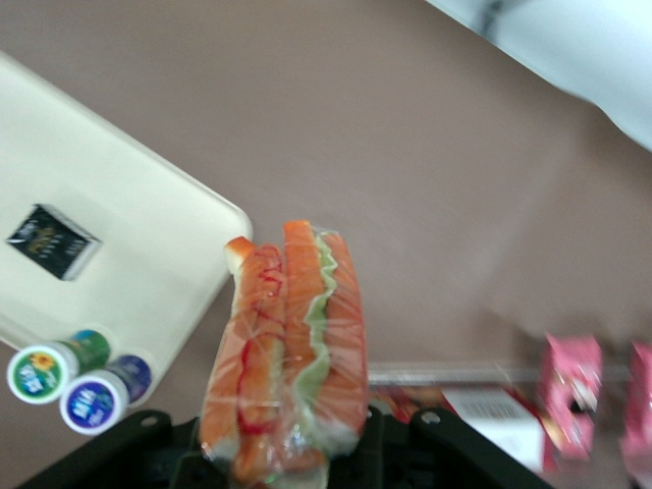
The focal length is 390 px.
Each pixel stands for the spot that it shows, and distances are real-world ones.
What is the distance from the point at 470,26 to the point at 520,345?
0.40m

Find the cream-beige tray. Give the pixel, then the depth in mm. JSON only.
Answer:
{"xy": [154, 265], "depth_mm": 454}

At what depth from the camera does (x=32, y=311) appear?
0.45 meters

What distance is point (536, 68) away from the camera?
472mm

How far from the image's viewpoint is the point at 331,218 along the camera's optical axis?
0.47 m

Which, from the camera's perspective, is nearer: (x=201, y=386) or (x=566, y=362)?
(x=566, y=362)

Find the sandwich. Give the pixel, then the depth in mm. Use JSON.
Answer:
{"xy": [290, 346], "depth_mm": 97}

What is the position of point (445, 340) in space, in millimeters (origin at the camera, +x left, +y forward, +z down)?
(-139, 472, 115)

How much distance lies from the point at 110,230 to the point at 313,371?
1.446 ft

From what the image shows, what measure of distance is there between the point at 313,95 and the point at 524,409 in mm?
413

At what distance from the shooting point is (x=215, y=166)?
0.46 metres

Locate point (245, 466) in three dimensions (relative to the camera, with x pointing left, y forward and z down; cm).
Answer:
(1.7, 8.0, 4.5)

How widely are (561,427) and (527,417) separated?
0.07m

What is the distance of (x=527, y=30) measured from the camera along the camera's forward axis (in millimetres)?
443

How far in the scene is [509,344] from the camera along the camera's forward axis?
18.72 inches

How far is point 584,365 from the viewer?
1.359ft

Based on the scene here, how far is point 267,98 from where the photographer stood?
0.47 metres

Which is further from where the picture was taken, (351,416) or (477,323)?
(477,323)
